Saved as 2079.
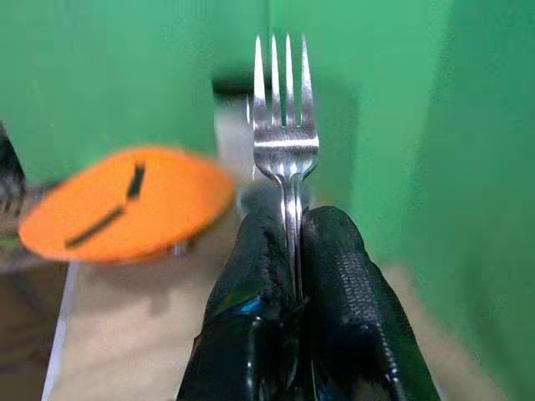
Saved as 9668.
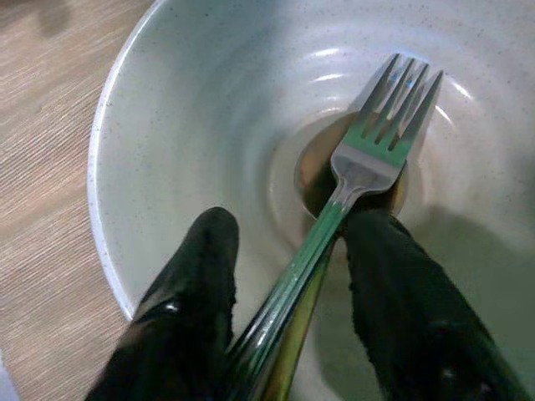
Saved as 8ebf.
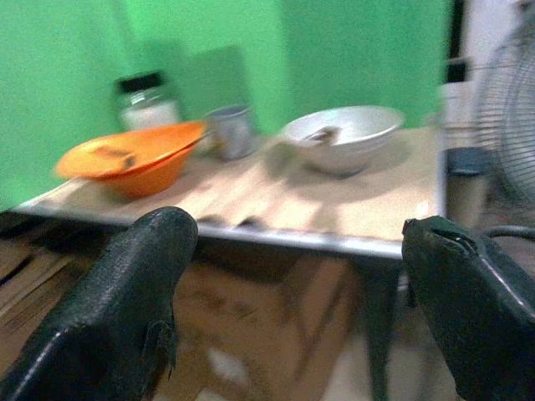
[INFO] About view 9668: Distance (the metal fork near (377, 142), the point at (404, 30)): 4.1 cm.
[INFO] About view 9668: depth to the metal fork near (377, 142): 12.6 cm.
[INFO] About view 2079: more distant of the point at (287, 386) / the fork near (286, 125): The fork near (286, 125).
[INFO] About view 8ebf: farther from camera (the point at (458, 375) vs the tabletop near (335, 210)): The tabletop near (335, 210).
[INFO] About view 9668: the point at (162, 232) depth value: 11.0 cm.
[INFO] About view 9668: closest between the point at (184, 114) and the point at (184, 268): The point at (184, 268).
